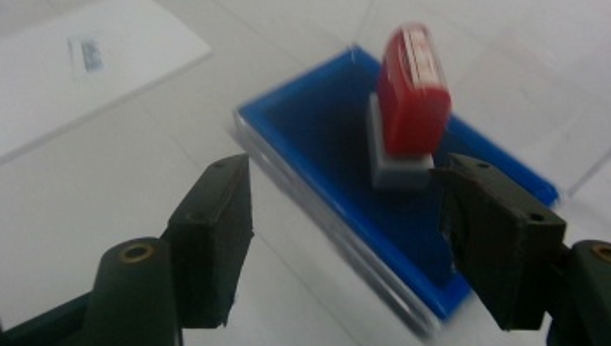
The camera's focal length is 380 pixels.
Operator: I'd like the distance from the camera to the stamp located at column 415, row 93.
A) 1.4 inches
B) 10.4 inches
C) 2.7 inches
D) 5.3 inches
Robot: D
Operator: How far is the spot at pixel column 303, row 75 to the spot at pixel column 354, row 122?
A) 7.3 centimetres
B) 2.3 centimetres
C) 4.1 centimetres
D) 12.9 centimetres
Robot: C
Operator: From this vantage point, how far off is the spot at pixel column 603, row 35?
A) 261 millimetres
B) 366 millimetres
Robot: A
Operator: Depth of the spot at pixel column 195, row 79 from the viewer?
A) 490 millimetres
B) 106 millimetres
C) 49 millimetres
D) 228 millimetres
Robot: D
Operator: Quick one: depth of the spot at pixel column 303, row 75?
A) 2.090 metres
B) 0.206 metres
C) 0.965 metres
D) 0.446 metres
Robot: B
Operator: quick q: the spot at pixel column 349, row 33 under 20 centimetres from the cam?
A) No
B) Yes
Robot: A
